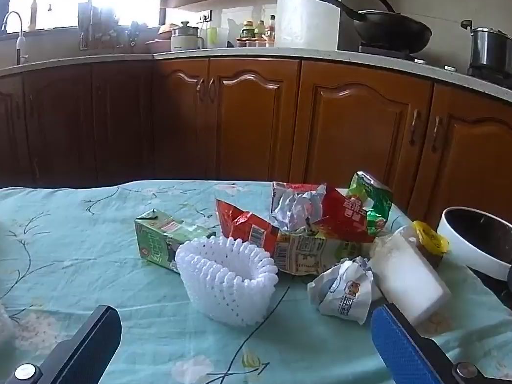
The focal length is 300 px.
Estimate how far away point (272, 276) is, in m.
0.26
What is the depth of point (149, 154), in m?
1.65
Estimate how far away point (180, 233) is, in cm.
32.8
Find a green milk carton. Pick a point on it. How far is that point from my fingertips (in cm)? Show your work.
Where the fingertips would meet: pixel (246, 300), depth: about 13.1 cm
Green milk carton: pixel (162, 232), depth: about 33.0 cm
Ahead = object depth - fingertip depth = 33.0 - 13.1 = 19.9 cm
Right of the fingertips: about -9.4 cm
Down from the fingertips: about -2.2 cm
Total distance = sqrt(ahead^2 + right^2 + down^2) = sqrt(19.9^2 + (-9.4)^2 + (-2.2)^2) = 22.1 cm
